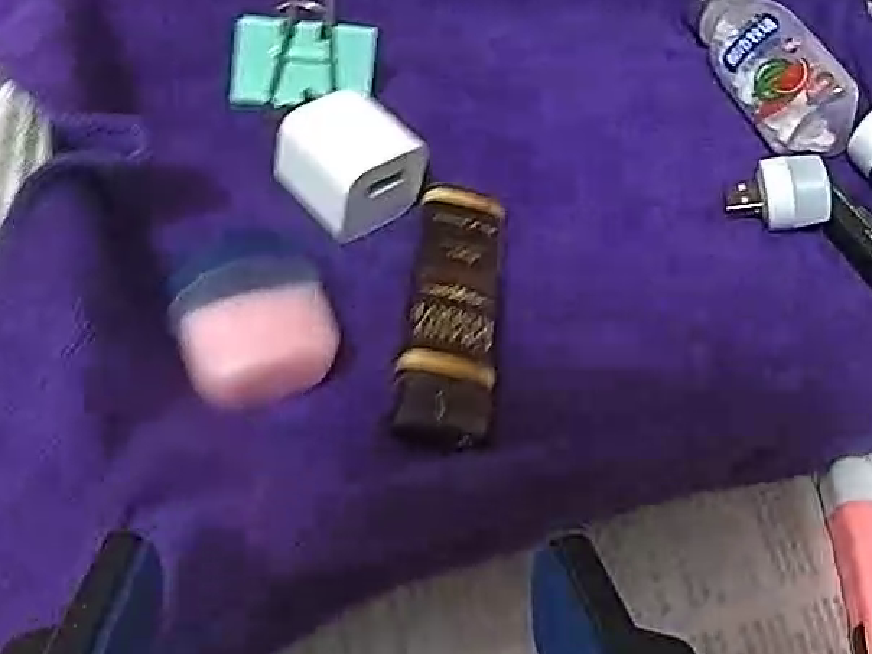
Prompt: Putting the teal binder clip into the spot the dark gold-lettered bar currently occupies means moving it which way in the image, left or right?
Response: Right

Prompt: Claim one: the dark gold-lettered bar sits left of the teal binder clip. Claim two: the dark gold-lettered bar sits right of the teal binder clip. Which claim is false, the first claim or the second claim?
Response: The first claim

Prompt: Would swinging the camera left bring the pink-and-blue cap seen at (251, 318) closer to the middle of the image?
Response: Yes

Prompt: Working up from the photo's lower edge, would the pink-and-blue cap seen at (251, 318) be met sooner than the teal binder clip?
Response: Yes

